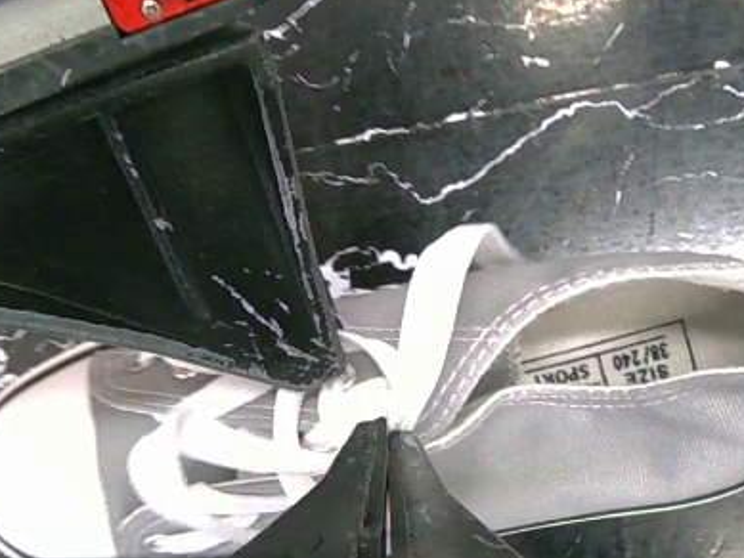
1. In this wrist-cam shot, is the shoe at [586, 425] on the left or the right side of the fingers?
Right, judging by the image.
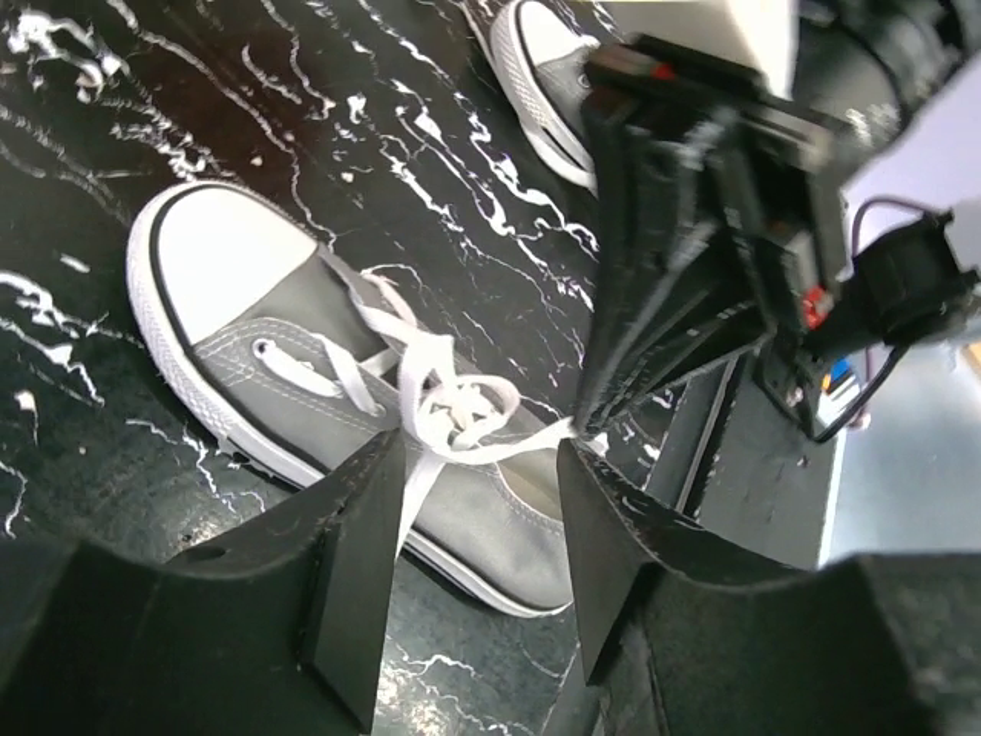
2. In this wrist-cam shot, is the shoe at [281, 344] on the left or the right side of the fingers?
Left, judging by the image.
